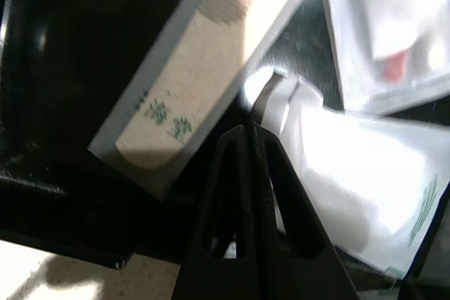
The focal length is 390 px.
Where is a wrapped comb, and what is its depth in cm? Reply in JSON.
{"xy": [197, 70], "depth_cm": 15.3}
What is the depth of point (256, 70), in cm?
15.7
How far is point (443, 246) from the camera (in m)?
0.15
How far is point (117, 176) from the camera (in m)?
0.17
